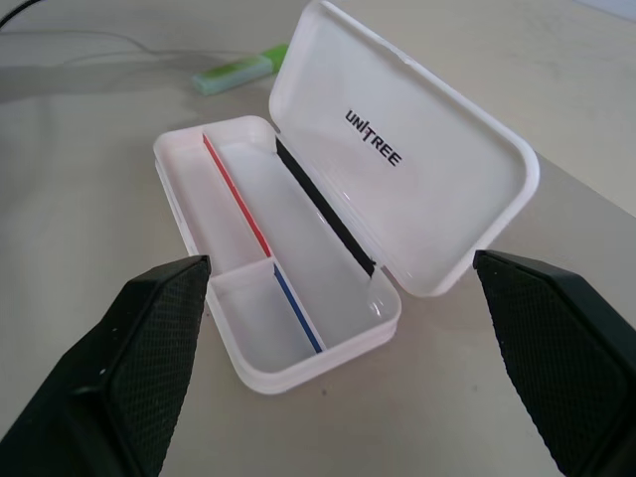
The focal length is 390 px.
Q1. Compute the depth of the point at x=177, y=95 in camera coordinates. (Unit: inches)
A1. The camera is 15 inches from the point at x=177, y=95.

Q2. Compute the depth of the point at x=494, y=216 in camera coordinates. (Unit: inches)
A2. The camera is 7 inches from the point at x=494, y=216.

Q3. Compute the depth of the point at x=250, y=152 in camera coordinates. (Unit: inches)
A3. The camera is 12 inches from the point at x=250, y=152.

Q4. Compute the depth of the point at x=241, y=125 in camera coordinates. (Unit: inches)
A4. The camera is 12 inches from the point at x=241, y=125.

Q5. Compute the depth of the point at x=531, y=178 in camera coordinates. (Unit: inches)
A5. The camera is 6 inches from the point at x=531, y=178.

Q6. Compute the depth of the point at x=332, y=76 in camera coordinates. (Unit: inches)
A6. The camera is 10 inches from the point at x=332, y=76.

Q7. How far does the camera sit from the point at x=178, y=239 in inches?
A7. Close to 10 inches.

